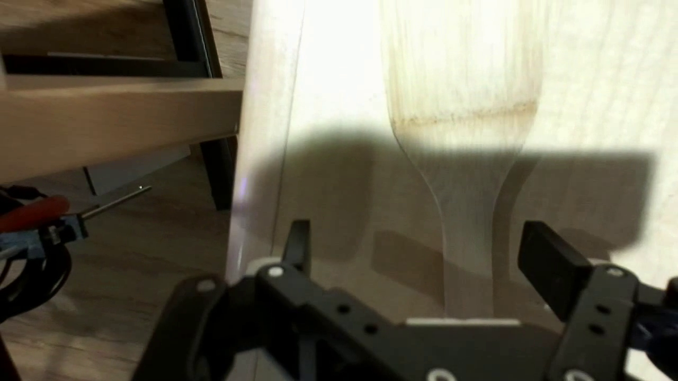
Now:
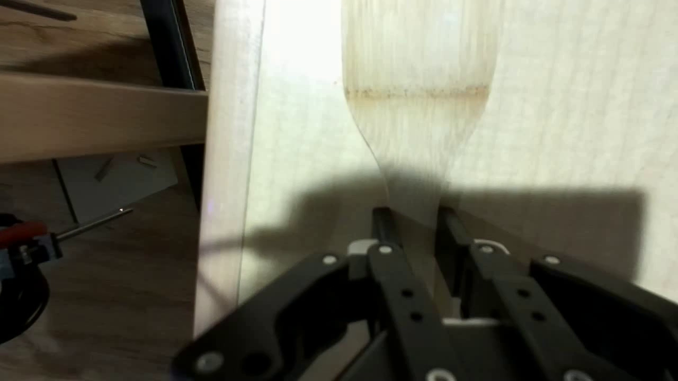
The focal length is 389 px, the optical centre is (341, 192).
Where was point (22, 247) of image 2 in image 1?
[51, 228]
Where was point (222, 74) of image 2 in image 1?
[258, 86]
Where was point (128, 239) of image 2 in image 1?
[141, 206]
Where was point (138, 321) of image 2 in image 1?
[150, 285]
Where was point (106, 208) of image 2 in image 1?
[122, 180]
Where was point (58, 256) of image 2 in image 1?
[84, 235]
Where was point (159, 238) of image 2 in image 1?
[171, 207]
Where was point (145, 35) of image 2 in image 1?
[158, 1]
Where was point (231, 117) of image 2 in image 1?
[265, 129]
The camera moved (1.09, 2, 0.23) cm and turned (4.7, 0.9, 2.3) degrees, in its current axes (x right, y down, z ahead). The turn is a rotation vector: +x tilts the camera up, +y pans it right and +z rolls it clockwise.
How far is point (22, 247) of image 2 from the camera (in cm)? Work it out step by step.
Match in image 1: (51, 228)
Lens distortion: small
Without the rotation = (51, 228) rotated by (-4.7, -0.9, -2.3) degrees = (40, 273)
Parallax in y = 273 - 247 = 26 px
Pixels from centre = 273 - 192 = 81 px
Depth = (focal length * move down - pixels from centre * move ahead) / parallax = (389 * 2 - 81 * 0.23) / 26 = (778 - 18.63) / 26 = 759.37 / 26 = 29.2 cm
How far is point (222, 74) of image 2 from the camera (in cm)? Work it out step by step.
Match in image 1: (258, 86)
Lens distortion: small
Without the rotation = (258, 86) rotated by (-4.7, -0.9, -2.3) degrees = (250, 123)
Parallax in y = 123 - 74 = 49 px
Pixels from centre = 123 - 192 = -69 px
Depth = (focal length * move down - pixels from centre * move ahead) / parallax = (389 * 2 - (-69) * 0.23) / 49 = (778 - (-15.87)) / 49 = 793.87 / 49 = 16.2 cm
